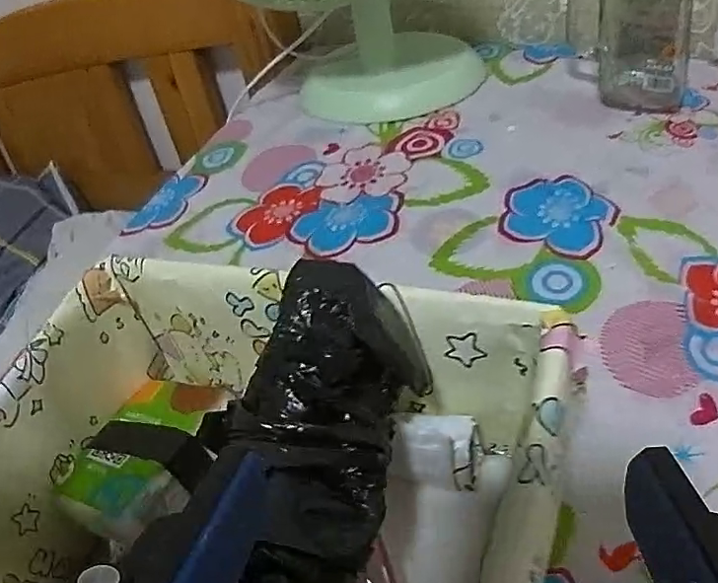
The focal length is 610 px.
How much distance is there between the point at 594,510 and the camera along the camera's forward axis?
0.22 metres

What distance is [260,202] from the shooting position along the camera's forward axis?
43.0 cm

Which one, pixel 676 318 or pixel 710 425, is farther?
pixel 676 318

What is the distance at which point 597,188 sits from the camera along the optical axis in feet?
1.21

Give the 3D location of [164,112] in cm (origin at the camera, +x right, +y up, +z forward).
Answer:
(-27.1, 24.1, 77.9)

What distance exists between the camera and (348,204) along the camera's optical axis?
1.339 ft

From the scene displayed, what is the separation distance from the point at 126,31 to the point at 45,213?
328 millimetres

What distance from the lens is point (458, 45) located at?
1.738 feet

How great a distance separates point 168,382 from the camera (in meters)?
0.25

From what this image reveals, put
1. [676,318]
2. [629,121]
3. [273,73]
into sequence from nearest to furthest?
[676,318] → [629,121] → [273,73]

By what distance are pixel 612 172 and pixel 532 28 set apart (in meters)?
0.26

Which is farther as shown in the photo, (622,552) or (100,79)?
(100,79)

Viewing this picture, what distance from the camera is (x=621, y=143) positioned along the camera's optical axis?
0.40m

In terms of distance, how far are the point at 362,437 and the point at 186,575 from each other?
0.09 m

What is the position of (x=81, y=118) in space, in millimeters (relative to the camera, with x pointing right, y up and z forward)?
(-434, 262, 841)

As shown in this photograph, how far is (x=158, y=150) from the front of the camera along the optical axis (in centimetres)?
86.5

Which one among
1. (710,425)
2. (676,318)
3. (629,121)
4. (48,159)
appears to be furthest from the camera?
(48,159)

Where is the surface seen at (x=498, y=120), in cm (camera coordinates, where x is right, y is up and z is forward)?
(10.7, 13.5, 45.5)

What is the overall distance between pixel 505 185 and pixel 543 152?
1.98 inches

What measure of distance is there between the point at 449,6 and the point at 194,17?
0.30m

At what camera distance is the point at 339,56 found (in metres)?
0.56

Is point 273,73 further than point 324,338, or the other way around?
point 273,73

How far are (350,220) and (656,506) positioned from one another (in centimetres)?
31.8
